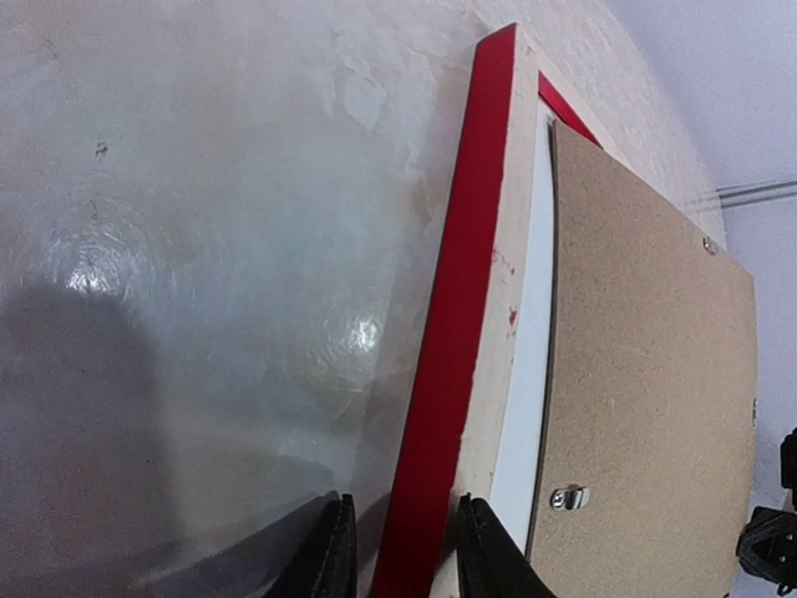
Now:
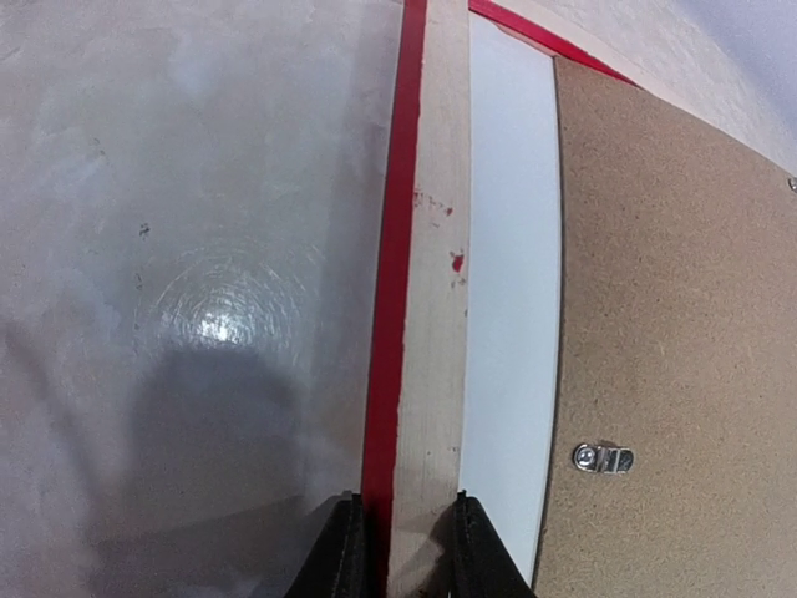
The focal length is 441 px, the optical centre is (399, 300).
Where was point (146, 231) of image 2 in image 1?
[103, 150]
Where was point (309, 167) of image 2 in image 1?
[281, 99]
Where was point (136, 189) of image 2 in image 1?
[93, 102]
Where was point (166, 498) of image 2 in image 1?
[128, 469]
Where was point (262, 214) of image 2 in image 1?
[232, 143]
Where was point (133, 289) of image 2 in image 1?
[86, 217]
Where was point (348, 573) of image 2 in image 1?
on the gripper
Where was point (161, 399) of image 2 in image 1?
[119, 349]
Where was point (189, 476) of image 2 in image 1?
[154, 439]
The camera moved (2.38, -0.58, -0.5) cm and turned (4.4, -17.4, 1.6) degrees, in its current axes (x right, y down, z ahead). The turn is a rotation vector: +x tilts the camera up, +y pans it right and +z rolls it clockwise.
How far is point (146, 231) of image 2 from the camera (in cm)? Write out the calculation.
In image 1: (103, 150)
Lens distortion: too large to triangulate
Depth by eye ≈ 8.9 cm
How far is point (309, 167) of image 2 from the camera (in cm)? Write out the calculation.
In image 1: (281, 99)
Lens distortion: too large to triangulate
Depth by eye ≈ 10.8 cm
